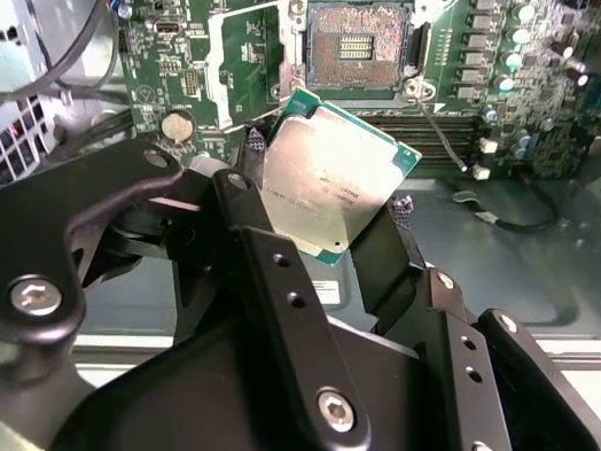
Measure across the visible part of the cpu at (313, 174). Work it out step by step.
Physical size: about 4.2 cm
Endpoints: (266, 148), (377, 211)
Apparent size = sqrt((377 - 266)^2 + (211 - 148)^2) = 128 px
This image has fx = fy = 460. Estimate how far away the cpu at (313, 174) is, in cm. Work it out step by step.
Distance from the camera = focal length * physical size / apparent size = 460 * 4.2 / 128 = 15.1 cm
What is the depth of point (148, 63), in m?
0.278
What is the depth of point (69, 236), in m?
0.074
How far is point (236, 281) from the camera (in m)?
0.088
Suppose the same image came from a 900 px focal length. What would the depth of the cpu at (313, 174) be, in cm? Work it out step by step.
Distance from the camera = focal length * physical size / apparent size = 900 * 4.2 / 128 = 29.5 cm
